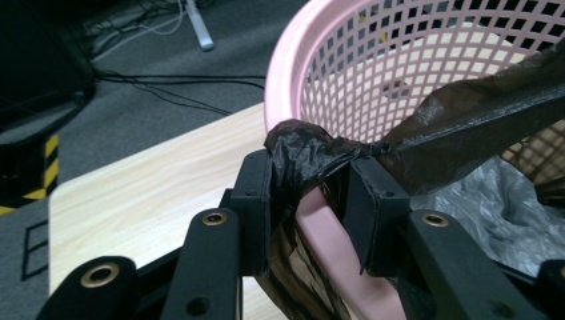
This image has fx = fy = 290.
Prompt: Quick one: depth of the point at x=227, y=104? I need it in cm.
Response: about 139 centimeters

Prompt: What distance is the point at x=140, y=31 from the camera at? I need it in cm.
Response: about 180 centimeters

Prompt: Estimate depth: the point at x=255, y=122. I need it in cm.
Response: about 46 centimeters

